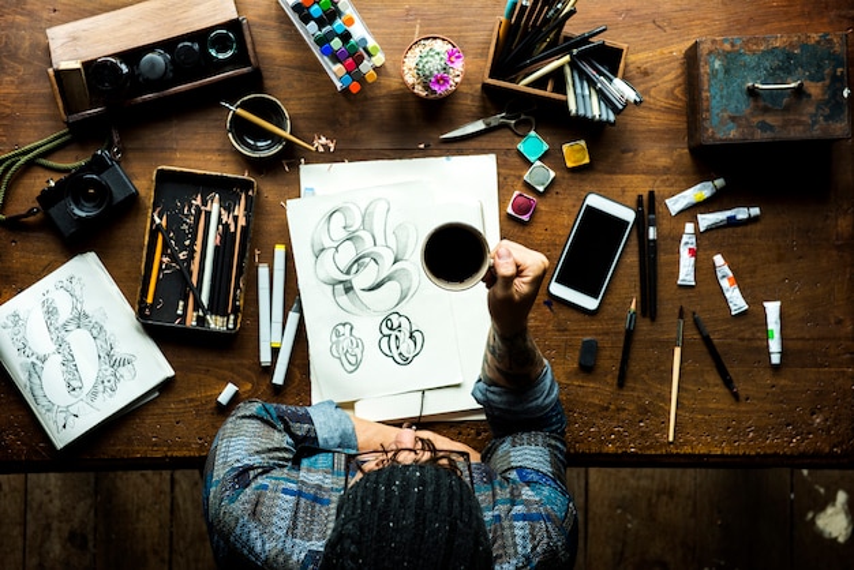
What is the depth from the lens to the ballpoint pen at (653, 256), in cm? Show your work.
Edges: (652, 190), (652, 321)
True size parallel to the image plane ~ 21.8 cm
Apparent size = 321 - 190 = 131 px
Focal length ~ 800 px
Depth = focal length * true size / apparent size = 800 * 21.8 / 131 = 133.1 cm
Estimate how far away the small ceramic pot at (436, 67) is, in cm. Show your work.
Edges: (432, 35), (432, 100)
True size parallel to the image plane ~ 10.4 cm
Apparent size = 100 - 35 = 65 px
Depth = focal length * true size / apparent size = 800 * 10.4 / 65 = 128.0 cm
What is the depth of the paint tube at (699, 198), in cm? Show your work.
Edges: (667, 209), (725, 180)
True size parallel to the image plane ~ 10.8 cm
Apparent size = sqrt((725 - 667)**2 + (209 - 180)**2) = 65 px
Depth = focal length * true size / apparent size = 800 * 10.8 / 65 = 132.9 cm
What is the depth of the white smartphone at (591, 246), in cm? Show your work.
Edges: (613, 201), (569, 306)
True size parallel to the image plane ~ 18.9 cm
Apparent size = sqrt((613 - 569)**2 + (306 - 201)**2) = 114 px
Depth = focal length * true size / apparent size = 800 * 18.9 / 114 = 132.6 cm
